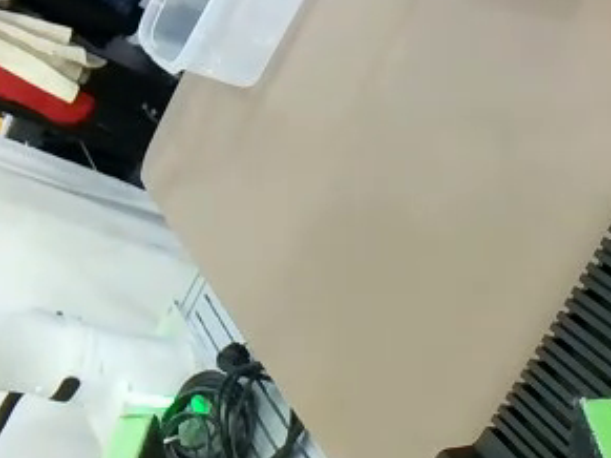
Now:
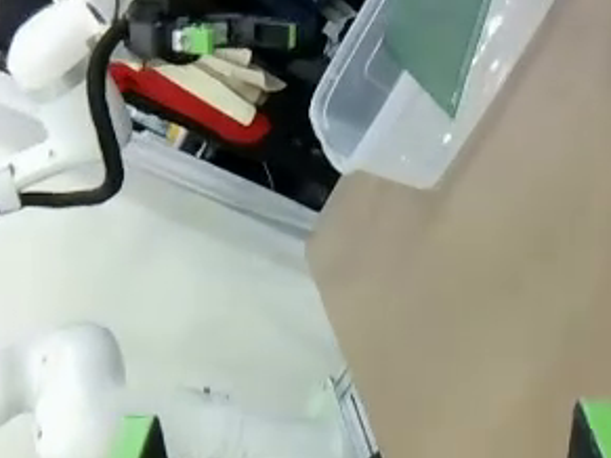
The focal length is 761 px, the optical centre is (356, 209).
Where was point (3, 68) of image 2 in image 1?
out of view
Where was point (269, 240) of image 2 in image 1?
[100, 216]
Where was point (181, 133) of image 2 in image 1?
[6, 122]
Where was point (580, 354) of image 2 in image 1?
[393, 171]
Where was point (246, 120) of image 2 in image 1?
[70, 98]
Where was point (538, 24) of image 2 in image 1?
out of view
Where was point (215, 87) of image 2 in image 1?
[38, 67]
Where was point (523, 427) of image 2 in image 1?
[352, 244]
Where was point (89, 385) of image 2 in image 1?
out of view
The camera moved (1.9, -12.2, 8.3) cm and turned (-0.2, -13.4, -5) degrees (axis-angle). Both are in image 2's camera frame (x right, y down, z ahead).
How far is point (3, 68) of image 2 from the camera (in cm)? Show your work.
Same point in image 1: out of view, so can't triangulate
Estimated depth ≈ 211.2 cm
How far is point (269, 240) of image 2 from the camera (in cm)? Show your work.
Same point in image 1: (100, 216)
Lens distortion: too large to triangulate
Estimated depth ≈ 217.0 cm
